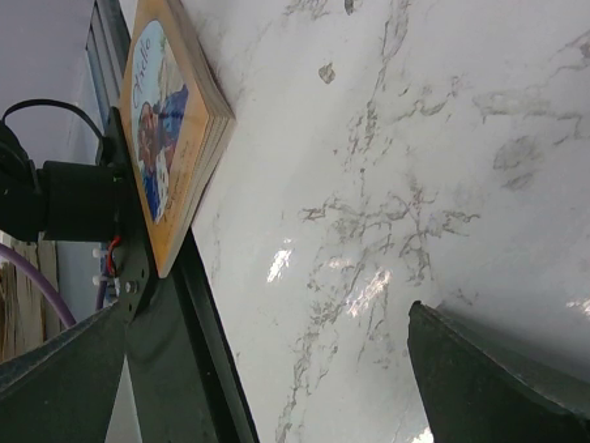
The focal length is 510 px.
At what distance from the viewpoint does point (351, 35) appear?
0.190 metres

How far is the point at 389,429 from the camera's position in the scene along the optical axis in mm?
161

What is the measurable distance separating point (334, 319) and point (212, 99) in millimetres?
146

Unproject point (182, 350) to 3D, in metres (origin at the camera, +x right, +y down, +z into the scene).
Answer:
(-0.069, 0.079, 0.305)

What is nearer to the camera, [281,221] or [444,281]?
[444,281]

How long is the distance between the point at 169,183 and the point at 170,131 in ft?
0.108

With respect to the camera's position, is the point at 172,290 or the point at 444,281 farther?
the point at 172,290

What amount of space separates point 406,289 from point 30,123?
2.208 ft

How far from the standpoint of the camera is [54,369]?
97 millimetres

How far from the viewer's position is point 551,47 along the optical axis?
12.5 centimetres

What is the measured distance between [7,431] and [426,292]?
0.372 feet

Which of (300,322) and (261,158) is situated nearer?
(300,322)

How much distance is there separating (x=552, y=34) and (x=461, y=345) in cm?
7.7

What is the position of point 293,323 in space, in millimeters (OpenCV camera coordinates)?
(-1, 42, 211)

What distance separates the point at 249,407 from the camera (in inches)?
9.30

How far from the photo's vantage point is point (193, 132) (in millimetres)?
285

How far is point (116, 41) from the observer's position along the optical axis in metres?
0.509

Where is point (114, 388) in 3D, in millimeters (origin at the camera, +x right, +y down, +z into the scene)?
(-50, 46, 136)

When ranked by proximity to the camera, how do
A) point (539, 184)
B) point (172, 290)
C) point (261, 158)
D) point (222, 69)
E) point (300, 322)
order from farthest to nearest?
point (172, 290), point (222, 69), point (261, 158), point (300, 322), point (539, 184)

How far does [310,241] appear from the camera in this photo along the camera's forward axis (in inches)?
8.04

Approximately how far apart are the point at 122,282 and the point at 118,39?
10.17 inches

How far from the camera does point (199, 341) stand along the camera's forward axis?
11.59 inches

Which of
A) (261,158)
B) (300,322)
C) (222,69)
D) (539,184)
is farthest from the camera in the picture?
(222,69)
